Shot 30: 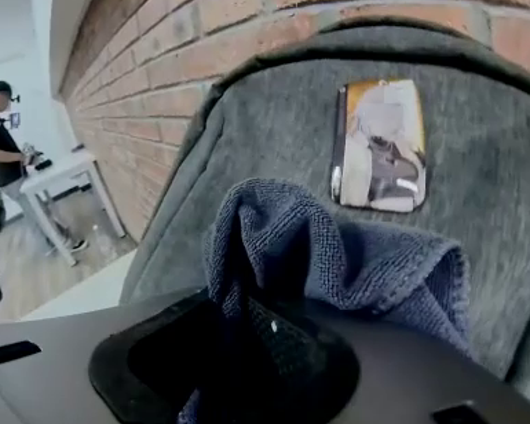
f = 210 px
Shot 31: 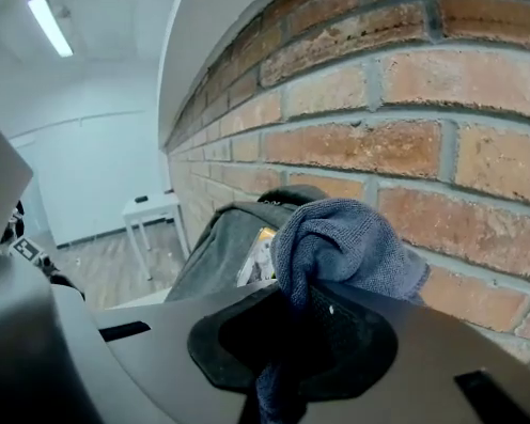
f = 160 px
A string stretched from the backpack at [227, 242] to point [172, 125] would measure 125.9 cm.
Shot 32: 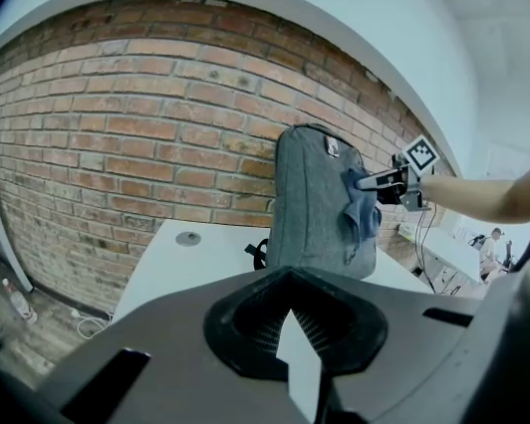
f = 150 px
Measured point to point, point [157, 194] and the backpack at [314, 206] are 44.3 cm apart.
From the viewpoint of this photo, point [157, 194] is 41.4 cm away.
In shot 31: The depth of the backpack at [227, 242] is 21.8 cm.
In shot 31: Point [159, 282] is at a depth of 161.3 cm.
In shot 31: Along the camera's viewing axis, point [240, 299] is 8.0 cm out.
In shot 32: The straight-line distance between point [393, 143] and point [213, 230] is 85.6 cm.
